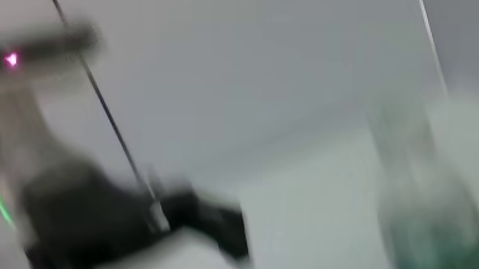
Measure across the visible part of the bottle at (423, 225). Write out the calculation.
Real size: about 5.9 cm
Opposite edges: (381, 237), (478, 211)
Size in pixels = sqrt((478 - 381)^2 + (237 - 211)^2) = 100 px
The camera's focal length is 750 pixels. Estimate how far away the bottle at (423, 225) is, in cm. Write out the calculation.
Depth = focal length * real size / size in pixels = 750 * 5.9 / 100 = 44.2 cm
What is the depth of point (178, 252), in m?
0.765
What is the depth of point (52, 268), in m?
0.444
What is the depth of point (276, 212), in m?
0.788
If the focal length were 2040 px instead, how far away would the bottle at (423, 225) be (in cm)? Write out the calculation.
Depth = focal length * real size / size in pixels = 2040 * 5.9 / 100 = 120.4 cm
